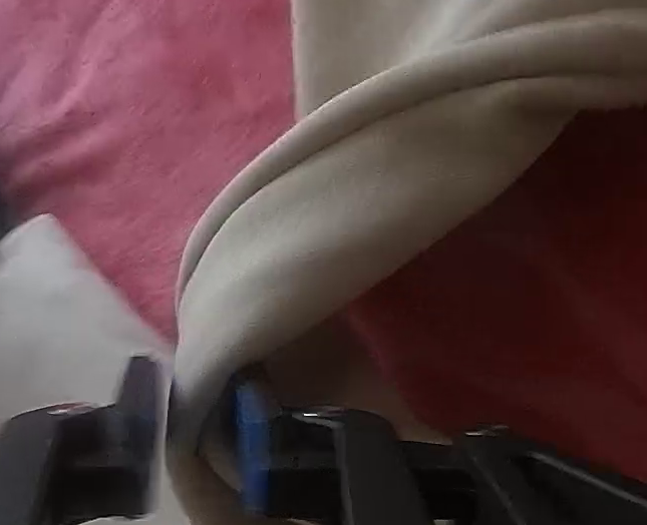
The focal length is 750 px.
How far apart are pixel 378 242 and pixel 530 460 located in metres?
0.058

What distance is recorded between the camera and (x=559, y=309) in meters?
0.202

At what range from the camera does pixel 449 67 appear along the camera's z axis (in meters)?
0.141

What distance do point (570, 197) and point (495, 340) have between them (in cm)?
4.4

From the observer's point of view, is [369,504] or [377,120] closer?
[369,504]

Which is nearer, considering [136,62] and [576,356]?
[576,356]

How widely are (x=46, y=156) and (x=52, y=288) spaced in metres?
0.091

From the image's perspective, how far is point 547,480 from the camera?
0.091 metres

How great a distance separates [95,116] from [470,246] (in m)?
0.188

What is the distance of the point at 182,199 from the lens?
0.285 metres

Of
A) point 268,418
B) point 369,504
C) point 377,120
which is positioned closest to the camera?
point 369,504

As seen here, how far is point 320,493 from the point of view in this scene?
99 millimetres

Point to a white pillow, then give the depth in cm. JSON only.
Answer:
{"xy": [28, 306], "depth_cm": 25.9}

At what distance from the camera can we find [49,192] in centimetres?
32.1

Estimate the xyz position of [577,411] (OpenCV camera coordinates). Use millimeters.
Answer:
(70, 41, 195)

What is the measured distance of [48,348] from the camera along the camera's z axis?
246mm

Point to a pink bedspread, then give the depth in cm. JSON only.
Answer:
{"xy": [108, 45], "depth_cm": 32.4}

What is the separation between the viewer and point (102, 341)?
244 mm

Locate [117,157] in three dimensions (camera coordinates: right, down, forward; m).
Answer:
(-0.086, -0.044, 0.306)
